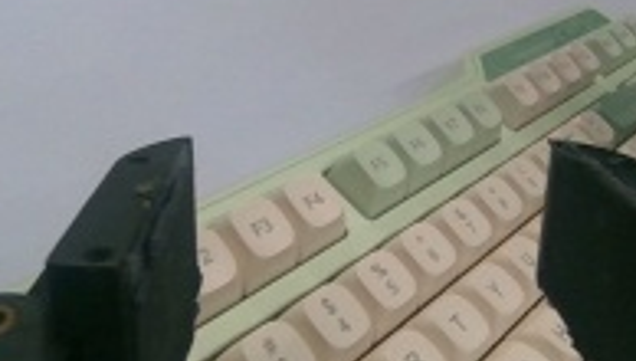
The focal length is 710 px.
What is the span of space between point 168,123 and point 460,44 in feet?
0.569

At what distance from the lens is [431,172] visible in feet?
0.701

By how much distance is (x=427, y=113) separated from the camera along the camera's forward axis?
234 millimetres

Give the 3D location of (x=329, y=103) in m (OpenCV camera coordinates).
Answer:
(0.004, -0.031, 0.285)

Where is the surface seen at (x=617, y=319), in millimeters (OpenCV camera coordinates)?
(35, 16, 83)

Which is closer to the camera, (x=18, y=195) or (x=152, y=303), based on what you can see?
(x=152, y=303)

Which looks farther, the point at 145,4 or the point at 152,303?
the point at 145,4

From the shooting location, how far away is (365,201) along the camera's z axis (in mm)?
196

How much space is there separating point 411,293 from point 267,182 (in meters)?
0.047

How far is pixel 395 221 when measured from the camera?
0.648ft

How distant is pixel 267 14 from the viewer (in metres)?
0.321

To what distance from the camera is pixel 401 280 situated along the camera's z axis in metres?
0.174

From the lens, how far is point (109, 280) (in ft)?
0.227

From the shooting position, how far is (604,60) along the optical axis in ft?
1.009

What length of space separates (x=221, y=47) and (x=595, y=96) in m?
0.153

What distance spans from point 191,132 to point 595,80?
6.73 inches

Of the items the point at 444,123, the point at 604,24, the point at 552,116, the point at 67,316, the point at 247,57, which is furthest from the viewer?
the point at 604,24

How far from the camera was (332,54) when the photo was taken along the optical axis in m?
0.314

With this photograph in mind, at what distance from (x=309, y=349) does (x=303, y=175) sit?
55 millimetres

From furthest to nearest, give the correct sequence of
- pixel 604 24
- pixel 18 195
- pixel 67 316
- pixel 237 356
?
pixel 604 24 → pixel 18 195 → pixel 237 356 → pixel 67 316

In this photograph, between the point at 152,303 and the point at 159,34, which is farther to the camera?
the point at 159,34

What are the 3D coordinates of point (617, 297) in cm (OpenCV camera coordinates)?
(3.5, 1.3, 8.3)

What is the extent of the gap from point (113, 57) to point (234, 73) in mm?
47
